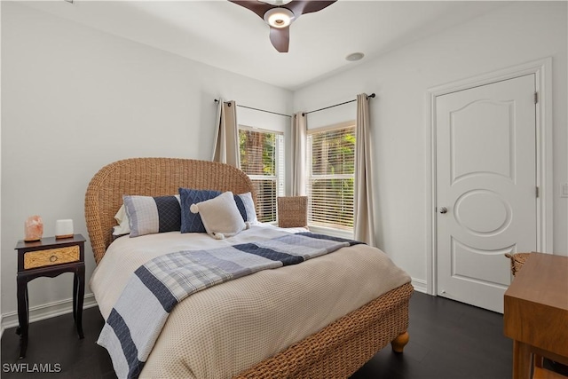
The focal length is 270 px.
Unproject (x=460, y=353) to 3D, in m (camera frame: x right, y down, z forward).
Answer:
(1.21, 1.13, 1.86)

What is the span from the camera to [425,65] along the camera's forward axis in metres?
2.94

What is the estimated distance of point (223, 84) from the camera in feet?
12.0

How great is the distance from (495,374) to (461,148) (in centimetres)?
192

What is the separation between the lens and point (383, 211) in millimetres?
3357

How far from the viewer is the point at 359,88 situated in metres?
3.58

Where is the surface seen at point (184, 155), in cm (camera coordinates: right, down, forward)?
(-123, -42, 334)

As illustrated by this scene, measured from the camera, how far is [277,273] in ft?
4.38

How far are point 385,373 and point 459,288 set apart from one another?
61.0 inches

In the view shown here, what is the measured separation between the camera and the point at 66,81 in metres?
2.55

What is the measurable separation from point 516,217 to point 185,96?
367 centimetres

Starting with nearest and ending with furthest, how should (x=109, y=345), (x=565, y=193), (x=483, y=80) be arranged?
1. (x=109, y=345)
2. (x=565, y=193)
3. (x=483, y=80)

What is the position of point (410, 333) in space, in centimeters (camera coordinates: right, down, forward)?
(100, 113, 213)

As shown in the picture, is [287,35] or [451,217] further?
[451,217]

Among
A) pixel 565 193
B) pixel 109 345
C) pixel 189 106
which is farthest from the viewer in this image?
pixel 189 106

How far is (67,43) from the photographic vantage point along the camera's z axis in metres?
2.56

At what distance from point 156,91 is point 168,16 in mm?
848

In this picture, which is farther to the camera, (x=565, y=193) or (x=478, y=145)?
(x=478, y=145)

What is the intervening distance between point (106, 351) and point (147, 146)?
2.02 metres

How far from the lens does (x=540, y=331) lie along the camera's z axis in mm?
854

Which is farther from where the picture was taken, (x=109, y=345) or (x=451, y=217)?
(x=451, y=217)

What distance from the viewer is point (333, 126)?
12.9 feet

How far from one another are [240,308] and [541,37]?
3120mm
